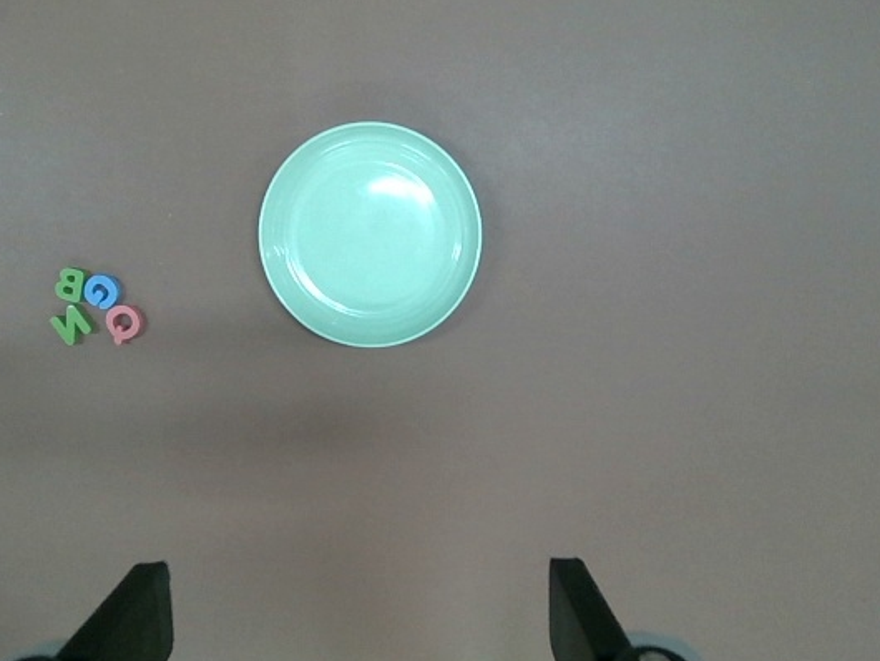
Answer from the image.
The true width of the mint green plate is 197mm.
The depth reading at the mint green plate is 592mm.
